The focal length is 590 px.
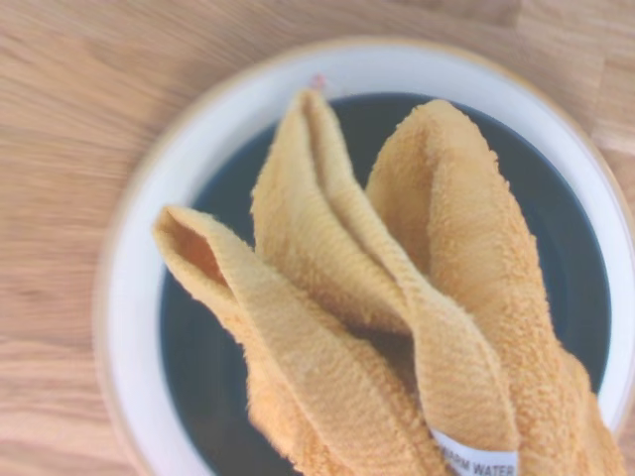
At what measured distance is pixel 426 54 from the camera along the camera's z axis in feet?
0.980

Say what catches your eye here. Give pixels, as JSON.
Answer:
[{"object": "towel", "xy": [396, 317]}]

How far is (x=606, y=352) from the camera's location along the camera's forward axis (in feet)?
0.958

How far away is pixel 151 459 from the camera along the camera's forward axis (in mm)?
275

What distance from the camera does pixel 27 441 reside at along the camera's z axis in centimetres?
28.6

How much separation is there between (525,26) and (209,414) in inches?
9.92

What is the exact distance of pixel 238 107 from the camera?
0.285 meters

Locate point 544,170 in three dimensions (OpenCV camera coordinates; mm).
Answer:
(107, -35, 293)

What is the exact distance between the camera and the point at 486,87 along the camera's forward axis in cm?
29.3

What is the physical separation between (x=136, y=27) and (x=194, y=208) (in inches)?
3.80

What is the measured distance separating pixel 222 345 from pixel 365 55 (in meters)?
0.157

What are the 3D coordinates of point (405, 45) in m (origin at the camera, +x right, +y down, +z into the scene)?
(0.040, -0.099, 0.300)

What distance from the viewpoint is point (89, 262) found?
0.953 feet

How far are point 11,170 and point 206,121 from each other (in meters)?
0.097

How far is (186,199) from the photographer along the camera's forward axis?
0.282 metres
